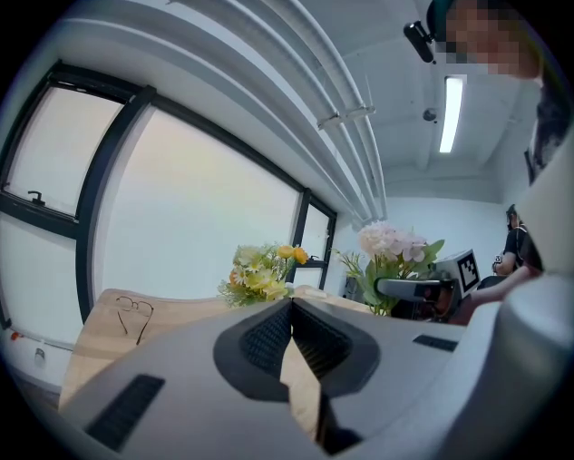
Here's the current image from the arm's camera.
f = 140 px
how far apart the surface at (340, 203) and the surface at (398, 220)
1484 mm

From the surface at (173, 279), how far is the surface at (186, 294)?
130 mm

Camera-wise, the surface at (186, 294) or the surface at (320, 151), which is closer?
the surface at (186, 294)

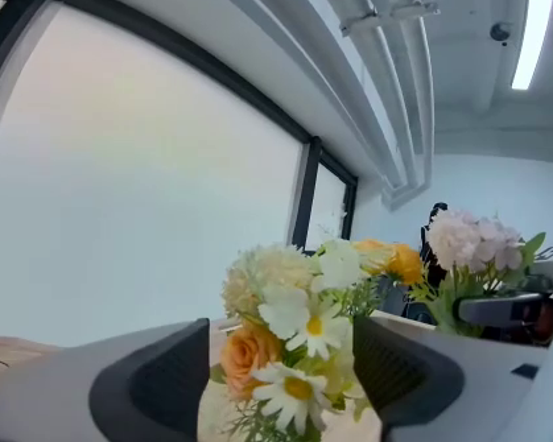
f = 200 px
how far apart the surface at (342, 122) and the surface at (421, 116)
566 mm

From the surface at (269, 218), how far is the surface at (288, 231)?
199 mm

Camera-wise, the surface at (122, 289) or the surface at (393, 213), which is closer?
the surface at (122, 289)

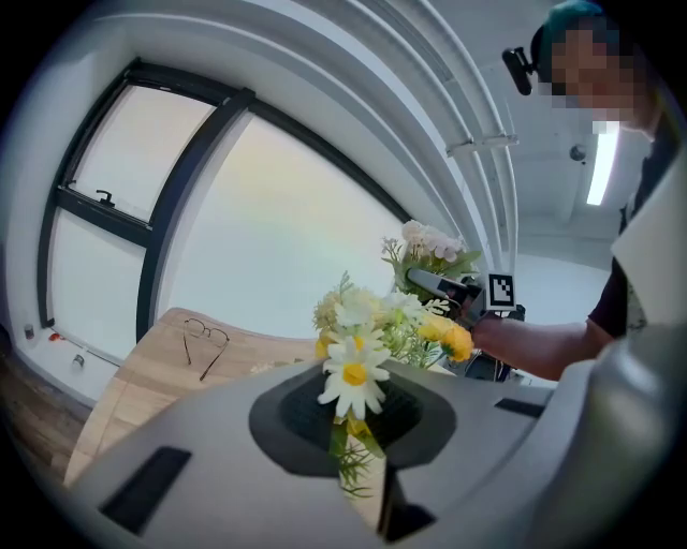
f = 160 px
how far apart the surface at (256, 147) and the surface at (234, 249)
533 mm

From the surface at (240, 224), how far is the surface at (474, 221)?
1715 mm

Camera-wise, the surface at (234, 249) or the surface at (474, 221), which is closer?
the surface at (234, 249)

